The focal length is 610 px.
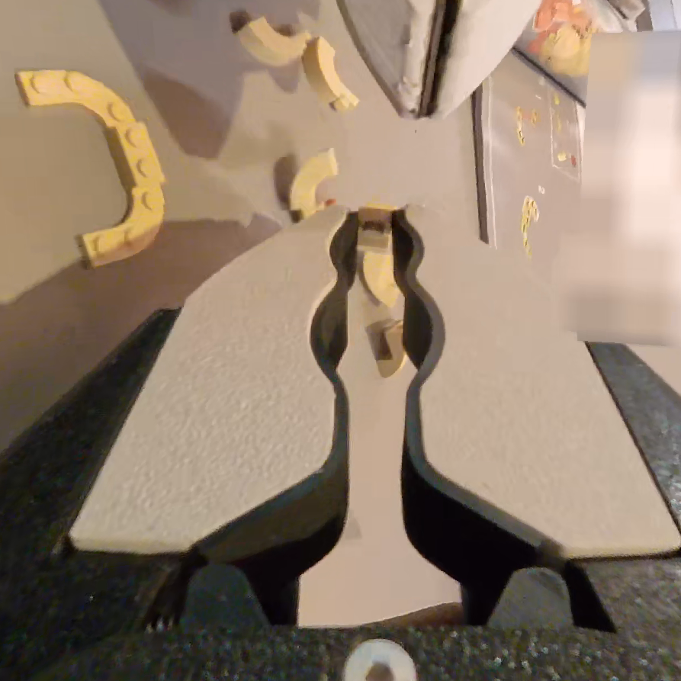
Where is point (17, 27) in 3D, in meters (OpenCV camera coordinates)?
(-0.076, -0.075, 0.142)

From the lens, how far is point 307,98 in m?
0.205

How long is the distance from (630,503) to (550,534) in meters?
0.011

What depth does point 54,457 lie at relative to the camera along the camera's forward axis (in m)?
0.077

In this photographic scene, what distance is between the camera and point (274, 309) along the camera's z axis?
0.097 meters

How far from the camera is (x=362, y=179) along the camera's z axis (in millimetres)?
220

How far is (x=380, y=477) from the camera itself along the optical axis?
0.209m

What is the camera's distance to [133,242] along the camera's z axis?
15.3 centimetres

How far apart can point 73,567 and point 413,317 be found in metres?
0.059

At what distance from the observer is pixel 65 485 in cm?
7.3

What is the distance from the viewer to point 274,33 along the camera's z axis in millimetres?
189

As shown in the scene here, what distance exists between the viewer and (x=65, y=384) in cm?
14.4

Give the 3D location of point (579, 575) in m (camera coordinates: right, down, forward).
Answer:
(0.024, 0.023, 0.065)

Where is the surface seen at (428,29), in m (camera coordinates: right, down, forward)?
(0.017, -0.059, 0.108)
